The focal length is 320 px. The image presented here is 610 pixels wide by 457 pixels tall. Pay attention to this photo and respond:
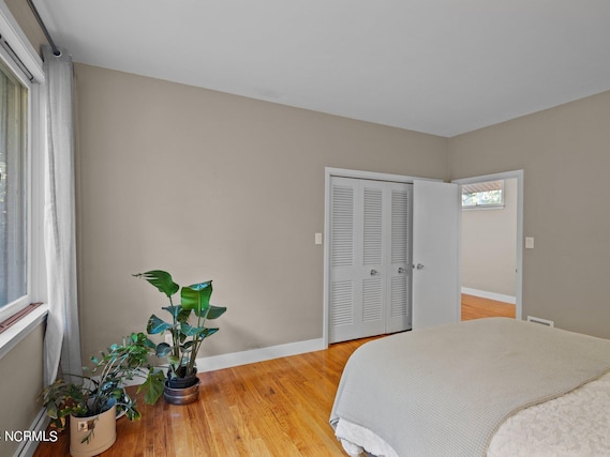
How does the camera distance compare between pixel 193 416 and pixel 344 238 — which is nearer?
pixel 193 416

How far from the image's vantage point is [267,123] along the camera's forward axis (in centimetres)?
320

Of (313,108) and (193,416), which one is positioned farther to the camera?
(313,108)

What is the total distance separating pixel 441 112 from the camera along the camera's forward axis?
348 centimetres

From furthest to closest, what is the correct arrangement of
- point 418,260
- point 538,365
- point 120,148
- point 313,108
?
point 418,260 → point 313,108 → point 120,148 → point 538,365

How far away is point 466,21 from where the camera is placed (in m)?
1.96

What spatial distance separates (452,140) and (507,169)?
939 mm

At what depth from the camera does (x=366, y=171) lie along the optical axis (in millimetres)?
3752

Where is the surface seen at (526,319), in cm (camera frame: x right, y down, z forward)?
(234, 96, 339)

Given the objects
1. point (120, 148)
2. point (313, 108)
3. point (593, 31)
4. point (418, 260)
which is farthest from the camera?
point (418, 260)

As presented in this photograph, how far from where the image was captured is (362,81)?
2786 mm

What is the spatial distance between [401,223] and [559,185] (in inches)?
64.3

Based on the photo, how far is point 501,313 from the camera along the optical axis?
511 centimetres

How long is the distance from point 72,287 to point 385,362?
2.13 metres

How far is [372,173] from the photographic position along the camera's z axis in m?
3.79

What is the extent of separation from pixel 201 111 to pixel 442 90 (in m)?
2.21

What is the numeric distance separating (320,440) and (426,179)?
3.35 meters

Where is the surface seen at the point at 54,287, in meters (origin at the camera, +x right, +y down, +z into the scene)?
(-1.66, 0.39, 2.11)

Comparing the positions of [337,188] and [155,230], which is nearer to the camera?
[155,230]

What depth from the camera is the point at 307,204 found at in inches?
134

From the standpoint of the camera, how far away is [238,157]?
3.06m

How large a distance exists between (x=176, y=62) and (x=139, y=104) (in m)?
0.50

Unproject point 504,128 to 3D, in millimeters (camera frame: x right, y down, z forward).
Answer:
(2291, -1148, 3685)
